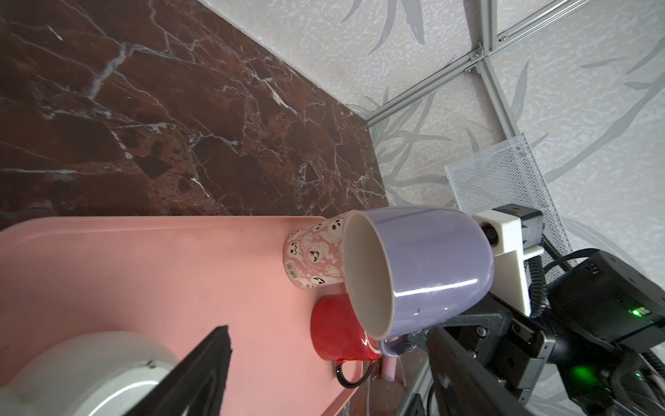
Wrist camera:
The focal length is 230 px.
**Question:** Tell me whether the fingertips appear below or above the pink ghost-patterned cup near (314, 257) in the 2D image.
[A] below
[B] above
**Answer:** A

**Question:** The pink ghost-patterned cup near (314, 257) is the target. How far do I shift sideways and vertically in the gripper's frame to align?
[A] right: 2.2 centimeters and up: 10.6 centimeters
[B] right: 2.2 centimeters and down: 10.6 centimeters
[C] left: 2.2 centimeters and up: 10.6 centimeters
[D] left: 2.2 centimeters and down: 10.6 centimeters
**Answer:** D

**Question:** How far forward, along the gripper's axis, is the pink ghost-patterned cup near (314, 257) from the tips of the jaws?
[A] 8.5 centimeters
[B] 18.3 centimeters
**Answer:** B

